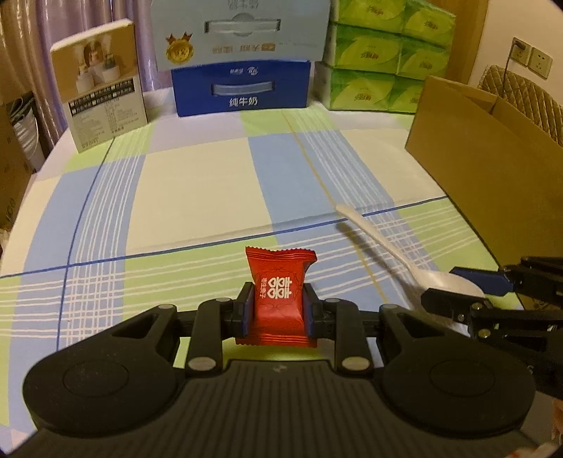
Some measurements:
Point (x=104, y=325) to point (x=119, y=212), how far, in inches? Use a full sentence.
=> distance from point (x=104, y=325) to point (x=119, y=212) is roughly 5.2 in
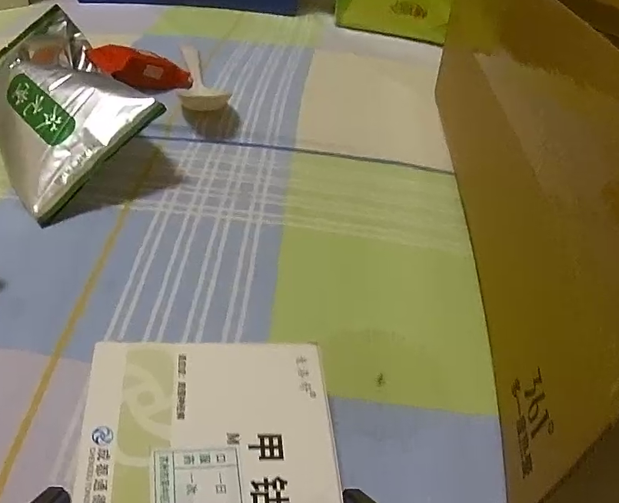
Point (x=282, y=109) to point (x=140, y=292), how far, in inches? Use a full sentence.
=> distance from point (x=282, y=109) to point (x=140, y=292) is roughly 7.5 in
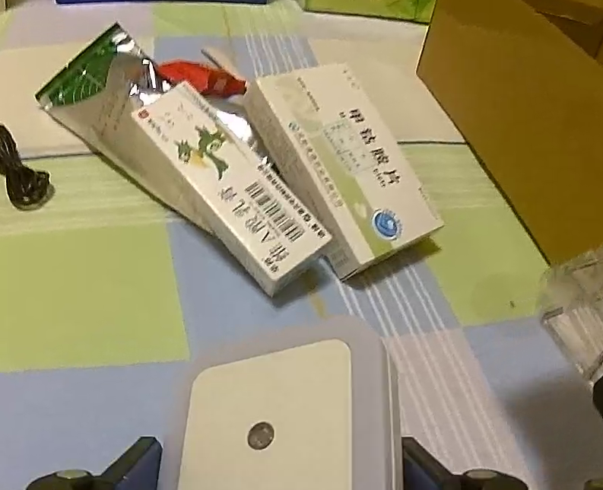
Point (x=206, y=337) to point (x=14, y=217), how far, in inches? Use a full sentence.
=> distance from point (x=206, y=337) to point (x=14, y=217) is roughly 5.7 in
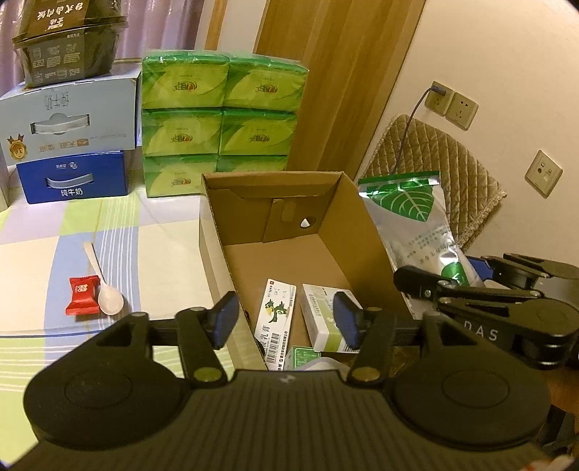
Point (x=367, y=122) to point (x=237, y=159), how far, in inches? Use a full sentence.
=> distance from point (x=367, y=122) to point (x=237, y=159) is roughly 23.1 in
